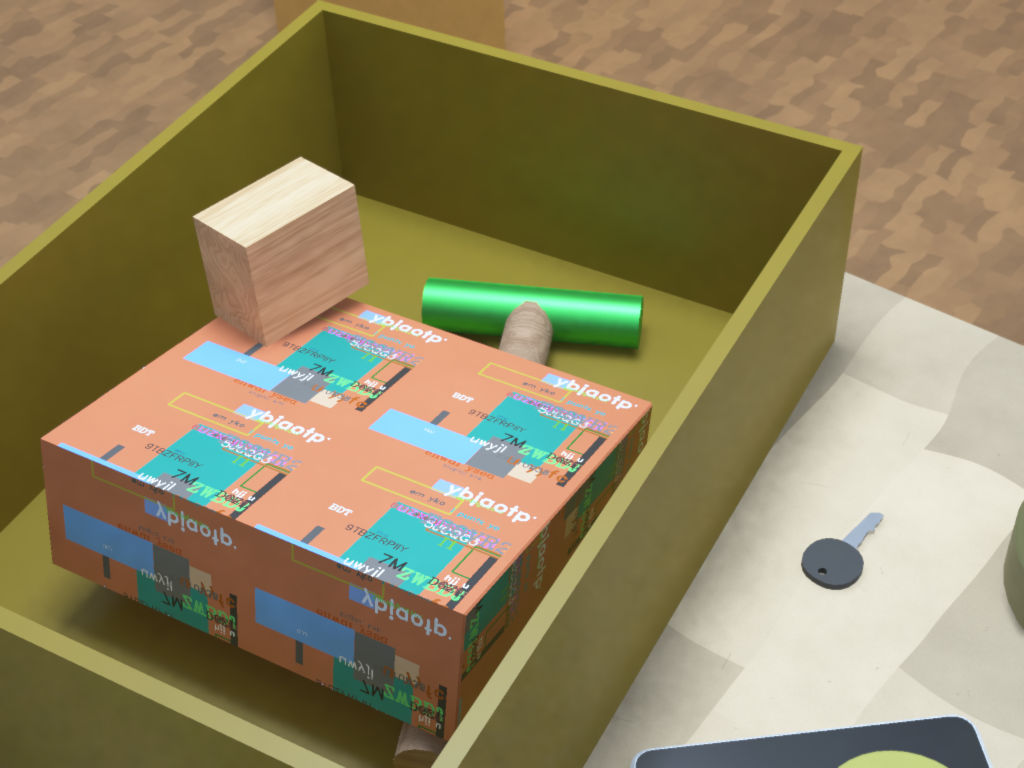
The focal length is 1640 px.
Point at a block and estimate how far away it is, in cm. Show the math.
Position in the image: (282, 250)
Edges: (210, 292), (357, 211)
Apparent size = √((357 − 210)² + (292 − 211)²) = 168 px
Actual size ≈ 7.6 cm
Depth = focal length × actual size ÷ apparent size = 1640 × 7.6 ÷ 168 = 74.2 cm
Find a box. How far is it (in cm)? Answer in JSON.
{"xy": [343, 498], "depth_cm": 63.8}
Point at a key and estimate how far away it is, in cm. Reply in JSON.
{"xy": [839, 556], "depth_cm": 72.7}
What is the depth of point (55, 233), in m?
0.722
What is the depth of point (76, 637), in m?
0.706
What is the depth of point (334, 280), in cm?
74.1
